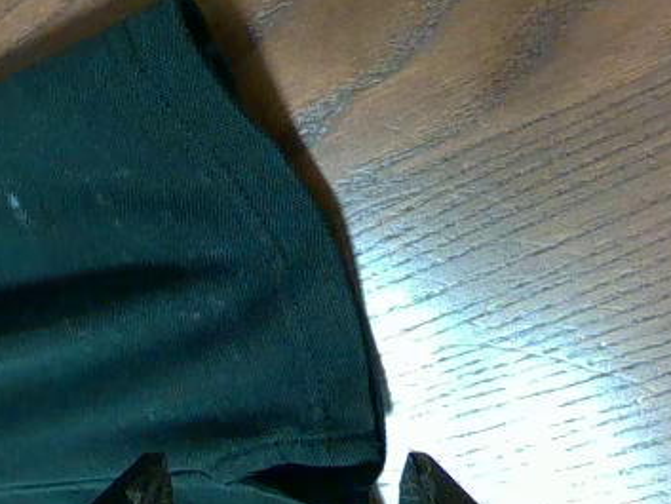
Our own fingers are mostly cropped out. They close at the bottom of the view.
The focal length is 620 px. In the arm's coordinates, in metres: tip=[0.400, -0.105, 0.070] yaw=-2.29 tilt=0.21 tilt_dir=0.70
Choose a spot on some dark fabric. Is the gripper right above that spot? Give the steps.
Dark fabric: at (23, 299)
Spot straight below the gripper: (348, 294)
Error right in the picture ≈ -0.101 m
Error up in the picture ≈ -0.012 m
Picture right, in the arm's axes = (cos(yaw), sin(yaw)) = (cos(-2.29), sin(-2.29)) = (-0.659, -0.752)
Picture up, in the arm's axes = (-sin(yaw), cos(yaw)) = (0.752, -0.659)
Move = error right * picture right + error up * picture up = -0.101 * (-0.659, -0.752) + (-0.012) * (0.752, -0.659) = (0.058, 0.084) m
Target = tip + move = (0.400, -0.105) + (0.058, 0.084) = (0.458, -0.021) m
Length of the move = sqrt(0.058^2 + 0.084^2) = 0.102 m
Lined up (within 0.02 m)? 0.102 >= 0.02, so no
